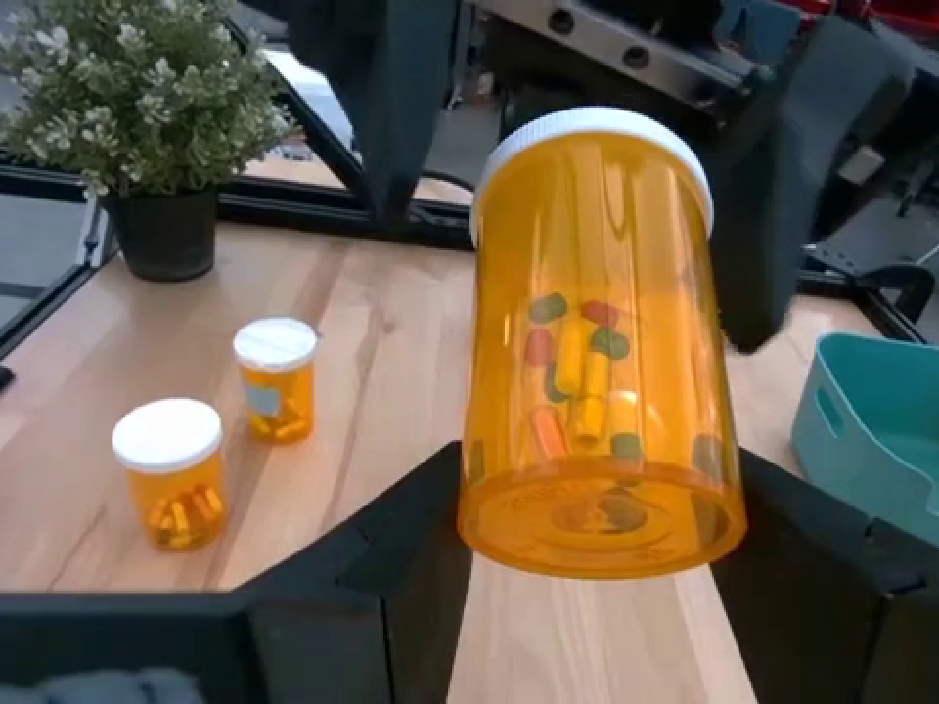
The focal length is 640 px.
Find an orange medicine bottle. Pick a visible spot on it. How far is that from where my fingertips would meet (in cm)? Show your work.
Where the fingertips would meet: pixel (584, 462), depth: about 10.9 cm
Orange medicine bottle: pixel (603, 497), depth: about 7.9 cm
Ahead = object depth - fingertip depth = 7.9 - 10.9 = -3.0 cm
Right of the fingertips: about -0.1 cm
Down from the fingertips: about -0.1 cm
Distance = sqrt(ahead^2 + right^2 + down^2) = sqrt((-3.0)^2 + (-0.1)^2 + (-0.1)^2) = 3.0 cm
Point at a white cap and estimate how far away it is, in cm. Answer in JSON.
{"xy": [169, 433], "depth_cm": 29.0}
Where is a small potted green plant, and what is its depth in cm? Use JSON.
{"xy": [147, 114], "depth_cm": 38.8}
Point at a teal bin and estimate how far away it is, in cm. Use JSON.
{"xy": [898, 394], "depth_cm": 46.7}
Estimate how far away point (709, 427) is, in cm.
8.2
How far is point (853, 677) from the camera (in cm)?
6.3
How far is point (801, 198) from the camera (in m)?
0.123
